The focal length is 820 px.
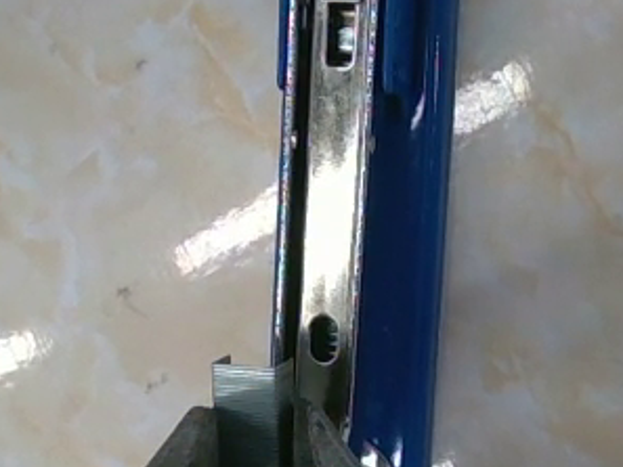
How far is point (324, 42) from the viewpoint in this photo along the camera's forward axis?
0.485ft

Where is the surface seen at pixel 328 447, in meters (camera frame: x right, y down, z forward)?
(0.002, 0.031, 0.118)

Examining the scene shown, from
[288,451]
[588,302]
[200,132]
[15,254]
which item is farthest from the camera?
[15,254]

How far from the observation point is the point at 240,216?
0.19 m

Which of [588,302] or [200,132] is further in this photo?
[200,132]

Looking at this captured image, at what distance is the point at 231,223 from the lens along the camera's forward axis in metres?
0.19

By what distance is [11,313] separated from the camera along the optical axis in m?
0.21

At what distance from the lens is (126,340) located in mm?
200

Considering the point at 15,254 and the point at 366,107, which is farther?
the point at 15,254

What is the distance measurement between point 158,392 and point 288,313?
64mm

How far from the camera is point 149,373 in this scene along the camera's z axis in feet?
0.66

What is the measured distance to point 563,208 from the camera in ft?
0.54

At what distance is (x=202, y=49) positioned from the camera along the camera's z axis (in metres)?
0.18

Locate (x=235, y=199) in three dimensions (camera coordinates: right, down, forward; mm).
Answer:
(-17, -7, 186)

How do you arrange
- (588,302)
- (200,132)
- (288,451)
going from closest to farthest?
(288,451), (588,302), (200,132)

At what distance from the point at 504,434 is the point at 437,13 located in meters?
0.09

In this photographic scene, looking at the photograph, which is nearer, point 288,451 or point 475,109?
point 288,451

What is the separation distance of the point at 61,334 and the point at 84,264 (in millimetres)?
20

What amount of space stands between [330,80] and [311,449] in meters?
0.07

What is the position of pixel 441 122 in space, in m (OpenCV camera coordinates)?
(0.025, -0.021, 0.163)

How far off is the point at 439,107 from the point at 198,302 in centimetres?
7.2

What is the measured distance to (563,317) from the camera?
168 mm

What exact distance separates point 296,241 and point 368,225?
0.044ft
